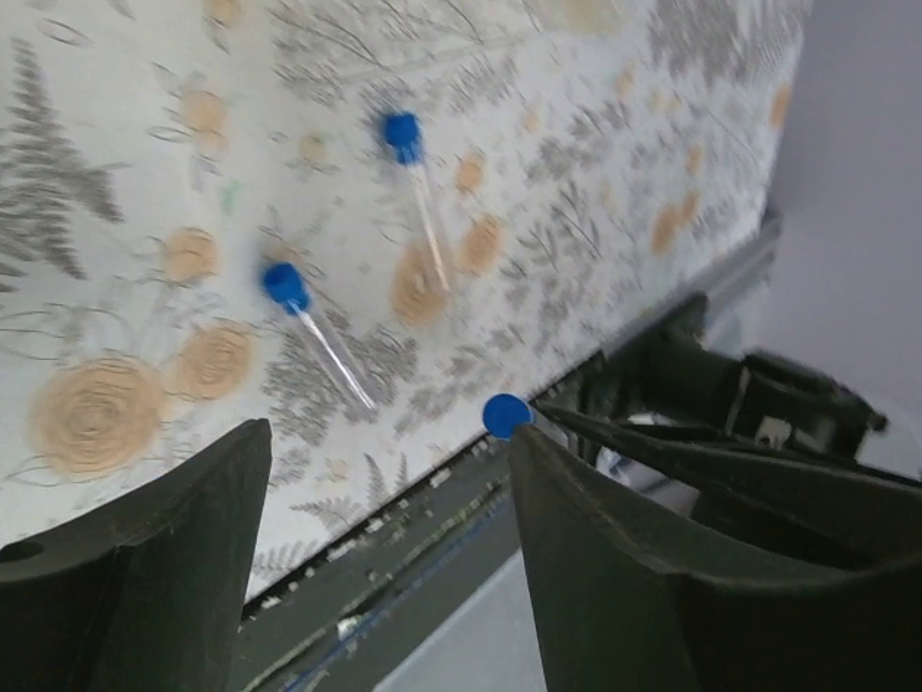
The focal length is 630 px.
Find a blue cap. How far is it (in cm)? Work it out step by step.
Position in the image: (403, 134)
Edge pixels: (400, 112), (404, 163)
Size in the image = √((404 - 400)² + (163 - 112)²) = 51 px
Actual size ≈ 1.9 cm
Depth = focal length × actual size / size in the image = 630 × 1.9 / 51 = 23.5 cm
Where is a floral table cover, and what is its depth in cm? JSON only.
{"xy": [56, 147], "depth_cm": 16.3}
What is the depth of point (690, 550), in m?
0.07
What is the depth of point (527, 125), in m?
0.30
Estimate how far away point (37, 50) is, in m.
0.15
